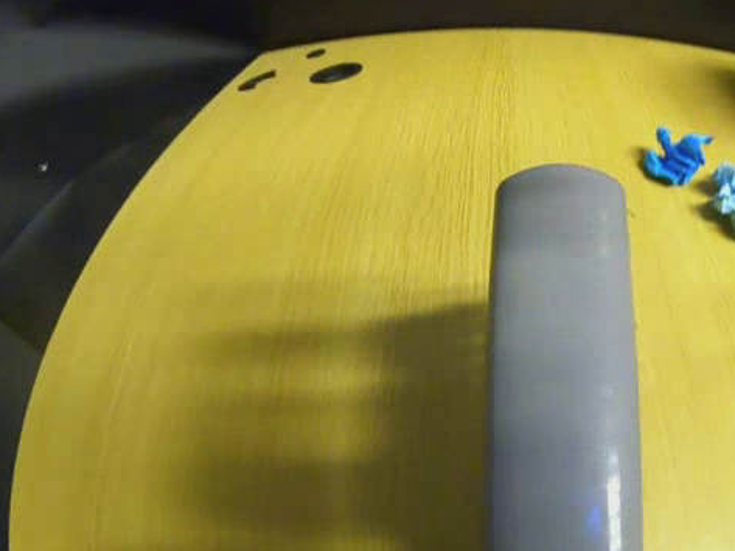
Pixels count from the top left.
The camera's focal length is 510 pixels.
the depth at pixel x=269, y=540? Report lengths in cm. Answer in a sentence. Pixel x=269, y=540 sits 19.3 cm from the camera.
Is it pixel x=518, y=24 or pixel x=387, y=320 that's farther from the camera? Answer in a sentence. Of pixel x=518, y=24 and pixel x=387, y=320, the more remote from the camera is pixel x=518, y=24.
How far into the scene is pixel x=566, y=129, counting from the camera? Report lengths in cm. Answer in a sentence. Relative to the camera, pixel x=566, y=129 sits at a depth of 35.4 cm.
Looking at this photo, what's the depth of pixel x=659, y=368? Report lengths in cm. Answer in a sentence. Pixel x=659, y=368 sits 19.9 cm from the camera.
